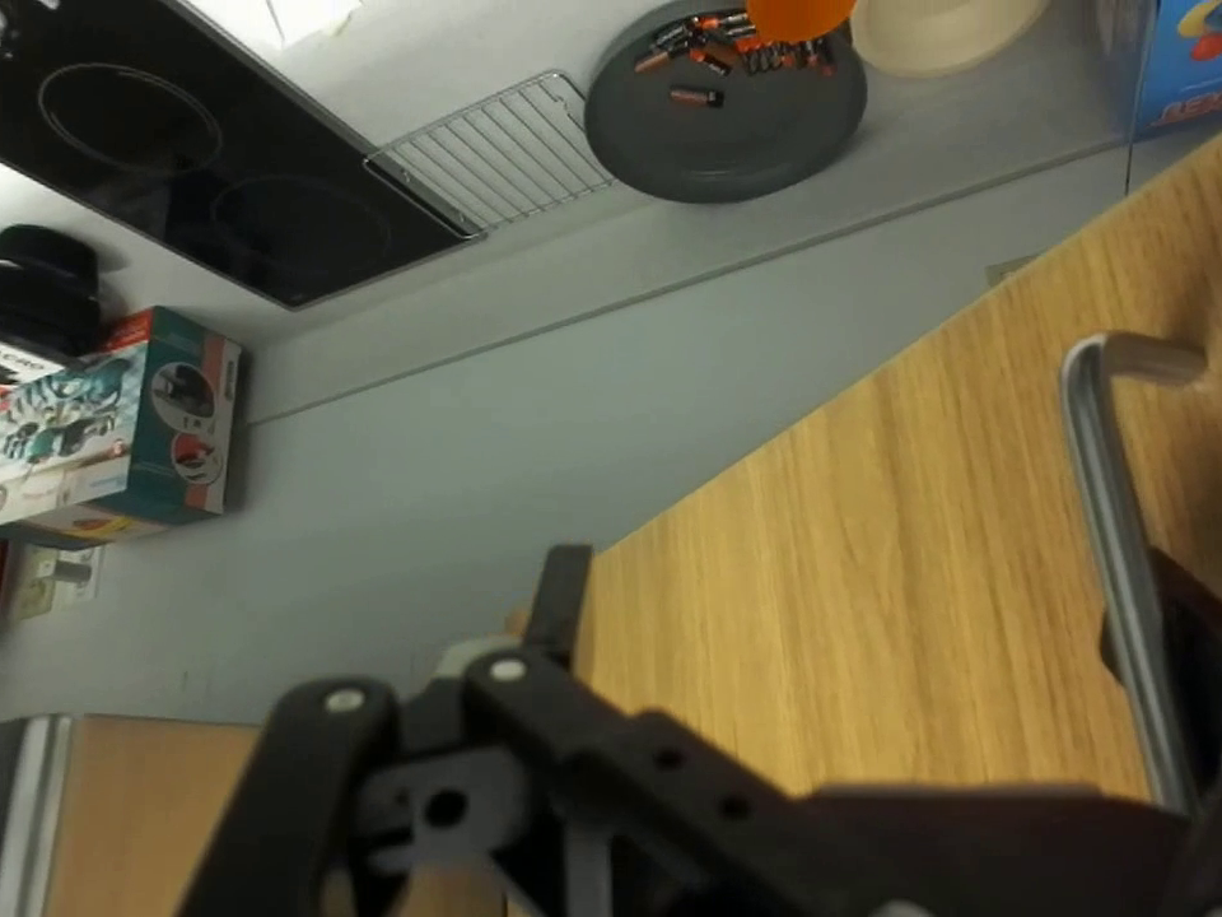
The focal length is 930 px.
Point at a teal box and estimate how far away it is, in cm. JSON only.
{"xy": [112, 432], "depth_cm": 111.2}
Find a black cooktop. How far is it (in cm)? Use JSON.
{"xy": [157, 139], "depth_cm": 89.4}
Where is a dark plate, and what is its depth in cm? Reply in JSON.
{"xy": [724, 127], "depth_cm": 90.2}
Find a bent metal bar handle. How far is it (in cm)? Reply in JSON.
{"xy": [1118, 547], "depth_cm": 14.5}
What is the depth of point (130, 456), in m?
1.08
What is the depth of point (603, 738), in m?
0.10
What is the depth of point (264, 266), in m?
1.11
